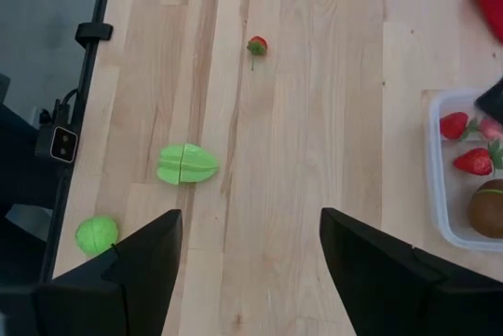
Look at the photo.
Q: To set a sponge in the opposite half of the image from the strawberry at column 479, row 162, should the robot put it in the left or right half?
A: Left.
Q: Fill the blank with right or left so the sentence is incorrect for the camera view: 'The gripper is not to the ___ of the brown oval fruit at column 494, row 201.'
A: Left.
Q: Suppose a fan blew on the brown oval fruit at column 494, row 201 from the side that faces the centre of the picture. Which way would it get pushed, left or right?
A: Right.
